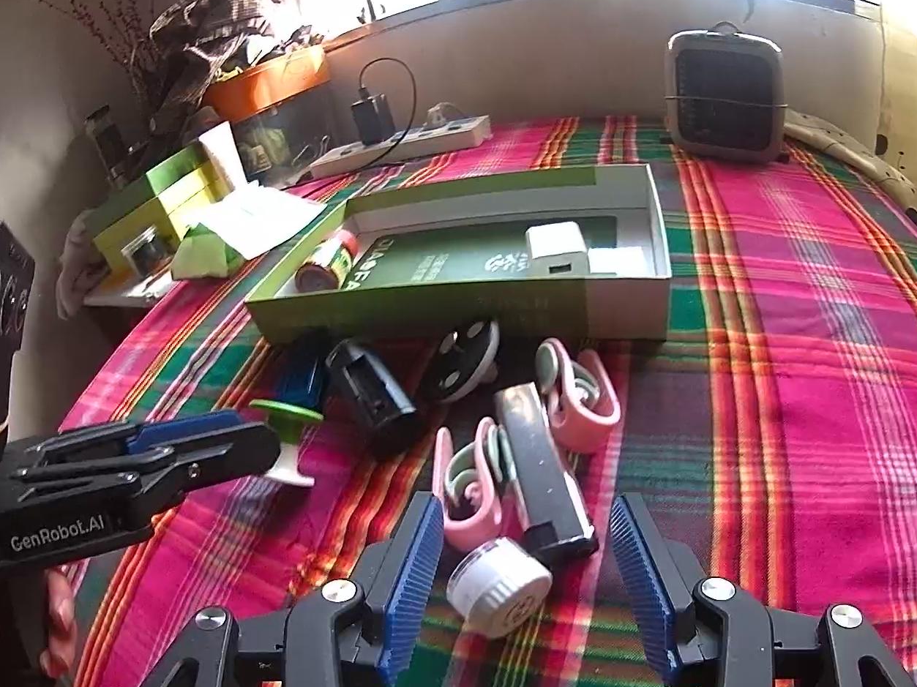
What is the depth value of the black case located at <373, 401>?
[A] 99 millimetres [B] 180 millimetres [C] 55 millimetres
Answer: [B] 180 millimetres
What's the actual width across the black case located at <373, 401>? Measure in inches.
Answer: 0.9 inches.
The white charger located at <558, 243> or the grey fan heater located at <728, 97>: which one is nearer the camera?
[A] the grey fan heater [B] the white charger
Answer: [B] the white charger
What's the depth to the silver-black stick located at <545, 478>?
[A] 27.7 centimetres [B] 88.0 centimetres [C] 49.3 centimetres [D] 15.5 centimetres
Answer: [D] 15.5 centimetres
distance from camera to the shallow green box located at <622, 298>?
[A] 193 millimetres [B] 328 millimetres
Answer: [A] 193 millimetres
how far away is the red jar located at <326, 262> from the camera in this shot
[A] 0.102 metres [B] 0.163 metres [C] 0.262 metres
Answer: [C] 0.262 metres
